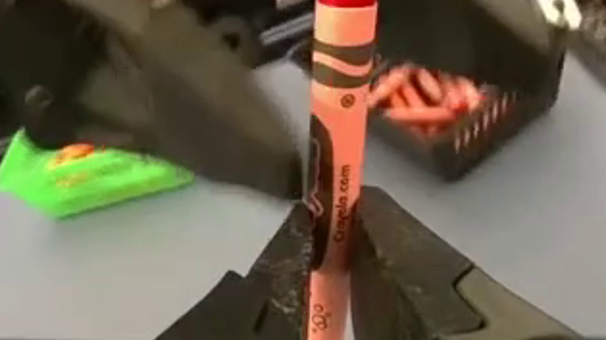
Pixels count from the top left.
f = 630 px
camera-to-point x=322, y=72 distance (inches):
3.7
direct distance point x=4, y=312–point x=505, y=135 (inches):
13.8
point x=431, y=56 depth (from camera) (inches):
5.7
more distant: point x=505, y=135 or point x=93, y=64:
point x=505, y=135
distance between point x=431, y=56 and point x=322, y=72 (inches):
2.3
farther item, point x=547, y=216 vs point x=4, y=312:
point x=4, y=312
